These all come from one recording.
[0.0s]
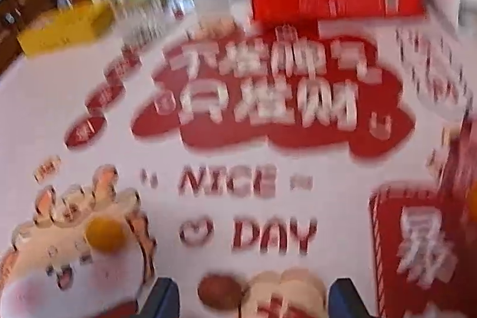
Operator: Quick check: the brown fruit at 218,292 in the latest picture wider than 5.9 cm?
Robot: No
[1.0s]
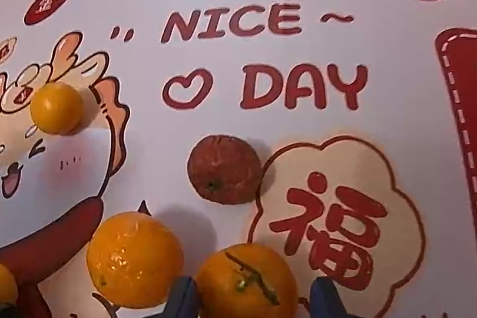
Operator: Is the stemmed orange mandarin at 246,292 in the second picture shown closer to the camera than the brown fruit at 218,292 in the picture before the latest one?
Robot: Yes
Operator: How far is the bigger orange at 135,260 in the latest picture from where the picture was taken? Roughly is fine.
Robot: 13 cm
